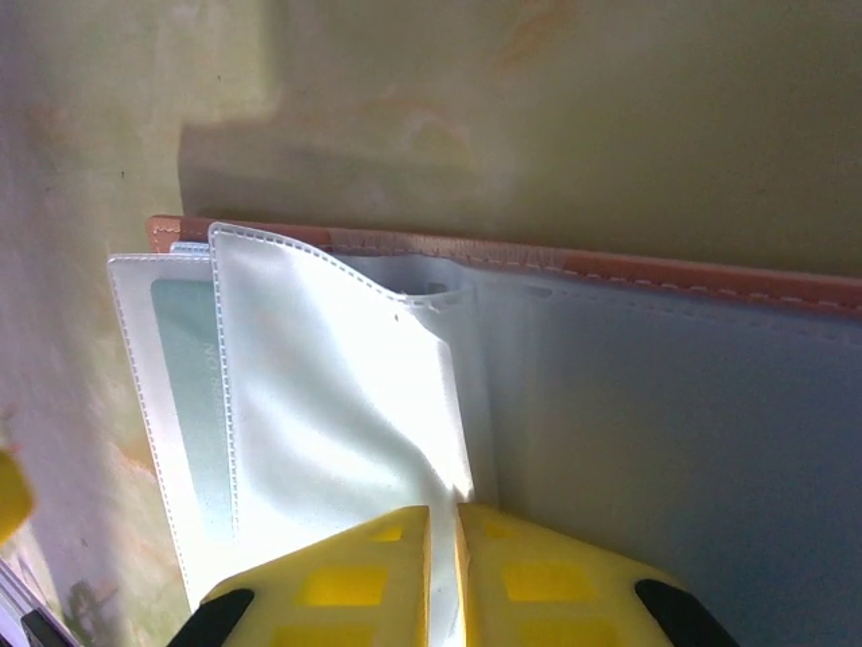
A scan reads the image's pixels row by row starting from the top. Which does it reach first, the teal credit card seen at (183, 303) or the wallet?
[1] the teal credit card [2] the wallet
[1]
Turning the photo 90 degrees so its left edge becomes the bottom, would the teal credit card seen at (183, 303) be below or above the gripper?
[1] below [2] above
[1]
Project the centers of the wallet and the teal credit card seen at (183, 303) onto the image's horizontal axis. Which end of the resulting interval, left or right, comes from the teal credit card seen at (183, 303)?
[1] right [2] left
[2]
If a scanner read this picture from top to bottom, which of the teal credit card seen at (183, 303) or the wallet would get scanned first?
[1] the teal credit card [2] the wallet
[1]
